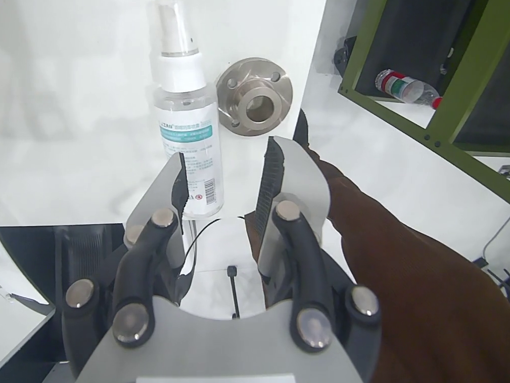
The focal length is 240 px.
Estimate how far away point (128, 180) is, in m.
0.208
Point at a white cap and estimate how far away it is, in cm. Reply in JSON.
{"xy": [177, 40], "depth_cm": 13.1}
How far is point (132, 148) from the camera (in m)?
0.191
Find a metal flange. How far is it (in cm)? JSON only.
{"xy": [253, 90], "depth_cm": 15.2}
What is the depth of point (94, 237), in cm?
66.7
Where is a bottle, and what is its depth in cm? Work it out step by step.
Pixel: (184, 100)
Edge pixels: (155, 109), (217, 104)
Size in pixels = sqrt((217 - 155)**2 + (109 - 104)**2) = 62 px
Actual size ~ 3.7 cm
Depth = focal length * actual size / size in pixels = 240 * 3.7 / 62 = 14.3 cm
